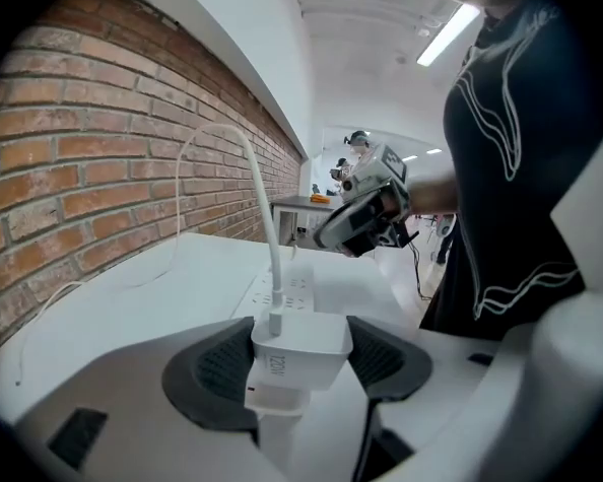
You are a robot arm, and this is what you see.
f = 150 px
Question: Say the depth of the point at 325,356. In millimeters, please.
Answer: 67 millimeters

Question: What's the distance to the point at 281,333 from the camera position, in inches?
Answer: 2.9 inches

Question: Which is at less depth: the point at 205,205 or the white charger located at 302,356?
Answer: The white charger located at 302,356

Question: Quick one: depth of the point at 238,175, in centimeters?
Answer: 76.7 centimeters

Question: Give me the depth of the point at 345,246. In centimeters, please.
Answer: 21.7 centimeters

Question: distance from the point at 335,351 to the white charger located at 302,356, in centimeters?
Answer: 1.7 centimeters

